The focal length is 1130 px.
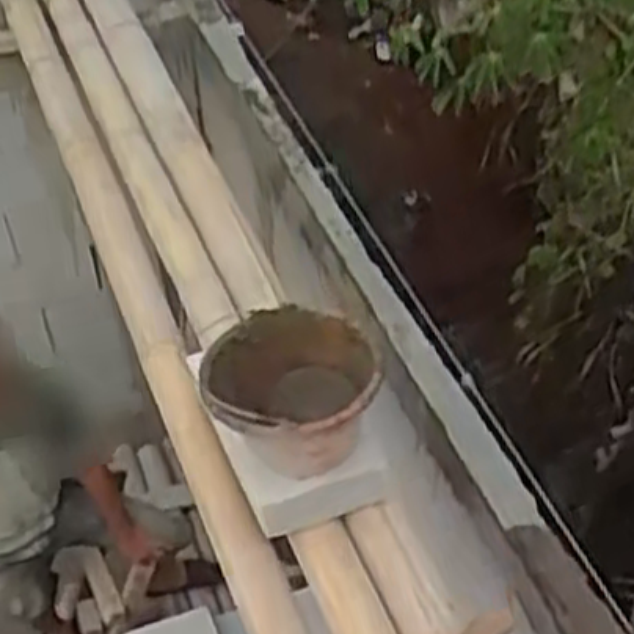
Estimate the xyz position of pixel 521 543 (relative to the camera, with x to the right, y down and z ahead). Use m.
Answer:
(0.356, 0.395, 1.954)

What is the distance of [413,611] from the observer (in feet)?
5.332

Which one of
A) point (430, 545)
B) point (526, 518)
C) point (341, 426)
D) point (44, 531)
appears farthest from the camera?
point (44, 531)

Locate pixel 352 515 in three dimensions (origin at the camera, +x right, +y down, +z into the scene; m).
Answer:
(0.052, 0.292, 1.649)

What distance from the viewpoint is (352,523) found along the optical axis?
65.09 inches

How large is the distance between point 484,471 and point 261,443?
2.094 ft

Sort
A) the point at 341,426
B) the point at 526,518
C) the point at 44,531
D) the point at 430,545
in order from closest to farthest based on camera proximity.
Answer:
the point at 341,426 < the point at 430,545 < the point at 526,518 < the point at 44,531

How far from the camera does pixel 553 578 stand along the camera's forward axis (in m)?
1.932

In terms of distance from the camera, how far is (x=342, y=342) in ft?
5.407

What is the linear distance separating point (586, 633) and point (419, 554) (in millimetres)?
285

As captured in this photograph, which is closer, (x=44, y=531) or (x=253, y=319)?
(x=253, y=319)

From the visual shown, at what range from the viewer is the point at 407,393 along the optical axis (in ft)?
6.270

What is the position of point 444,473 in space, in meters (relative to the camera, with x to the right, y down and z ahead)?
(0.230, 0.281, 2.024)

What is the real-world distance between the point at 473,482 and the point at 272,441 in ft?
1.984

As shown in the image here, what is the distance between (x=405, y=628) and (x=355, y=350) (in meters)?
0.410

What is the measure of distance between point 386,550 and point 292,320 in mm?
369

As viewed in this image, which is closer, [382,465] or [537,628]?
[382,465]

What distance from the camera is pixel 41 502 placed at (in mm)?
2775

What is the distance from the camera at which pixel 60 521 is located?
2.843 m

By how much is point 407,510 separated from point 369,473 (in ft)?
0.311

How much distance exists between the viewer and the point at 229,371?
5.204 feet

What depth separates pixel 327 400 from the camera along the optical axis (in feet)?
5.310

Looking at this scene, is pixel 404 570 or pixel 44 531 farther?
pixel 44 531
